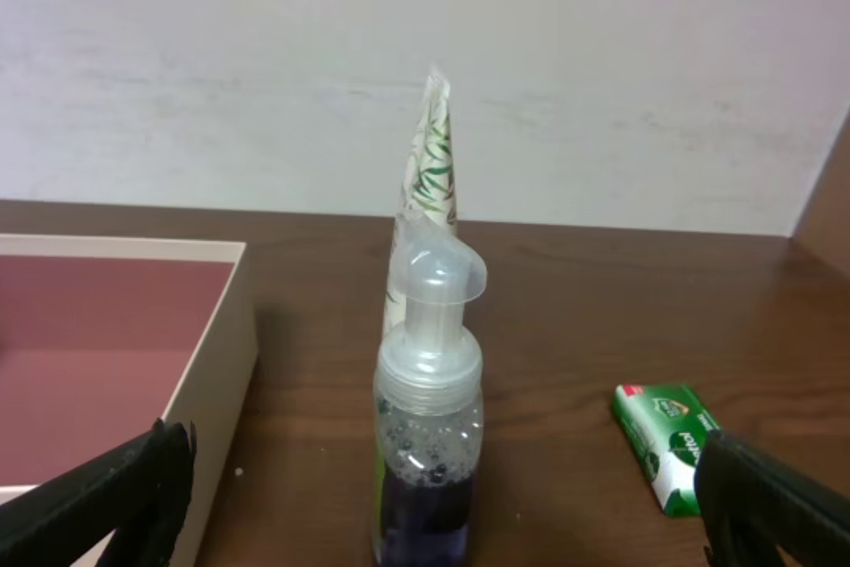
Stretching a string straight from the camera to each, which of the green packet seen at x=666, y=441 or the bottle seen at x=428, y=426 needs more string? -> The green packet.
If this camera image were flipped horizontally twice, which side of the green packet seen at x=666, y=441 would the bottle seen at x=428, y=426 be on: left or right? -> Left.
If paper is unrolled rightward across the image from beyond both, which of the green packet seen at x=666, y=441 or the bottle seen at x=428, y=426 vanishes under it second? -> The green packet.
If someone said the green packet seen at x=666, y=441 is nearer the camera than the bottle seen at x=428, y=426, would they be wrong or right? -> Wrong.
